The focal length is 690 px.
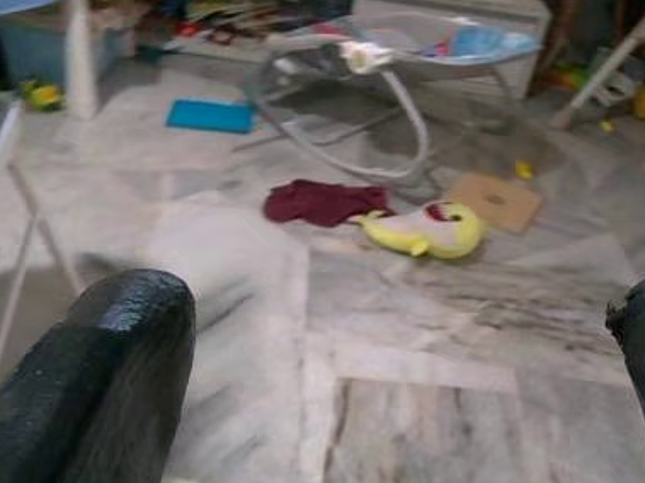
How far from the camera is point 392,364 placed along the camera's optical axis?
46.16 inches

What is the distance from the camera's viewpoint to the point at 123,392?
7.2 cm

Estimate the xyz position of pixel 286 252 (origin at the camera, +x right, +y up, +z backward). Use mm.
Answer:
(-70, -23, -1379)

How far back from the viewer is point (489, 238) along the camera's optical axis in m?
1.52

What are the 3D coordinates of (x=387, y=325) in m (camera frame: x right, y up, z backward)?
(0.119, -0.155, -1.248)

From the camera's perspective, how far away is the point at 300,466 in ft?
3.24

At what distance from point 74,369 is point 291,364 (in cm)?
109.1

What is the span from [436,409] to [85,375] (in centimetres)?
109.0

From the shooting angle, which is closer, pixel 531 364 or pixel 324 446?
pixel 324 446

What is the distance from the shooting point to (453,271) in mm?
1404

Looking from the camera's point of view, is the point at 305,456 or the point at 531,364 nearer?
the point at 305,456

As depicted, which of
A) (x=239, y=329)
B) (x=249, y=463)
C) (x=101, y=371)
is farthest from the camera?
(x=239, y=329)

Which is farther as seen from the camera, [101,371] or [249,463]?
[249,463]

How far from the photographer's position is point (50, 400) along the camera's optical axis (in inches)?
2.57

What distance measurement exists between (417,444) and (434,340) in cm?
23.6

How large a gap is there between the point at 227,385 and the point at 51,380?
1051mm

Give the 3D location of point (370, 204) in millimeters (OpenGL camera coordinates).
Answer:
(108, 81, -1541)

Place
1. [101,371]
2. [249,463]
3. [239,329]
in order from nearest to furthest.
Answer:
1. [101,371]
2. [249,463]
3. [239,329]

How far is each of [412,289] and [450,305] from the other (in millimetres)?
78

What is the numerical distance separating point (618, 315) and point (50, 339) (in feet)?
0.26

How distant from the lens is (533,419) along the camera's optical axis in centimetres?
111.7

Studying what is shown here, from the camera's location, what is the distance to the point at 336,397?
109.9cm

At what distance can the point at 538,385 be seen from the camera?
1.18 m
